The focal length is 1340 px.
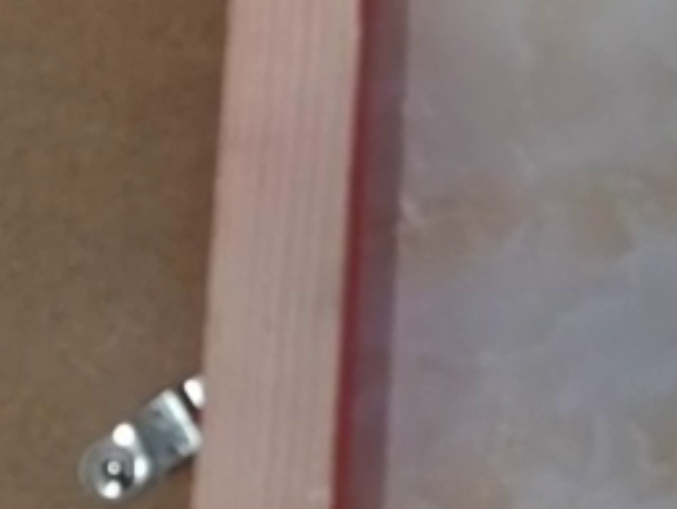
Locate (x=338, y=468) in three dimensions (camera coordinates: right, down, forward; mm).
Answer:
(0, 26, 161)

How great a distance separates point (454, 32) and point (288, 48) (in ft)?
0.09

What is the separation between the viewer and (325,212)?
6.24 inches

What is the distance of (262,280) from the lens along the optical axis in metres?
0.16

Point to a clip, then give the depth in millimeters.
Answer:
[143, 447], 164 millimeters

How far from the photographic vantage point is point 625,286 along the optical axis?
0.17 metres

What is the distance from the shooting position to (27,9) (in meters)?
0.17

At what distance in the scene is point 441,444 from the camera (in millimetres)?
170

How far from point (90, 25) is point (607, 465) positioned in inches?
3.46

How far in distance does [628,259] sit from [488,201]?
2.0 centimetres

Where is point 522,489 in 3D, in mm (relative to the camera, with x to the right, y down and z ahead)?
(23, 30, 168)

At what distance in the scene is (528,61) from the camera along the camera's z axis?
0.582ft

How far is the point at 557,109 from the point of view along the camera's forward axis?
0.18 metres

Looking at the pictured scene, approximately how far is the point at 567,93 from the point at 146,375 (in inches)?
2.60

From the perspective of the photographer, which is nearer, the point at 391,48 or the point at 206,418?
the point at 206,418

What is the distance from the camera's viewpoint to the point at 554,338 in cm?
17.1
